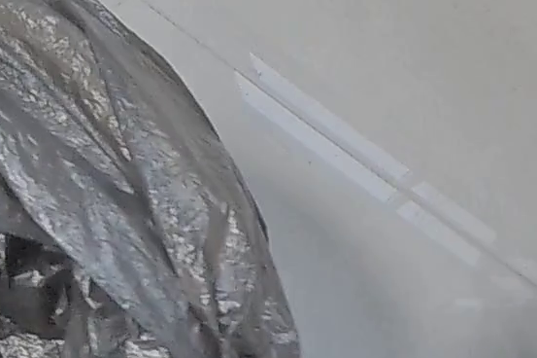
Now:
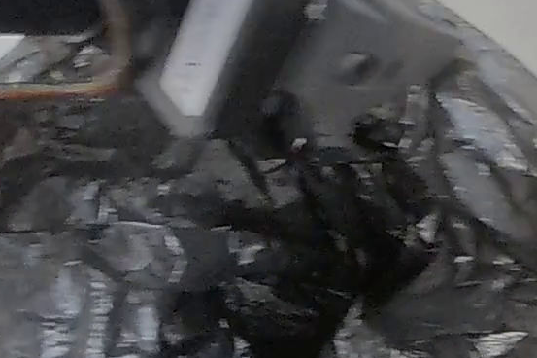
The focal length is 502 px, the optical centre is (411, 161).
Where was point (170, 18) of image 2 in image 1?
moved
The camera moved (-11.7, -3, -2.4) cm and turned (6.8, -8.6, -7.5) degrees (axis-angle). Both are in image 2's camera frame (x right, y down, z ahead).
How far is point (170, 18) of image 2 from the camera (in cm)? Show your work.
In image 1: it moved, so can't triangulate
Estimated depth ≈ 8.7 cm
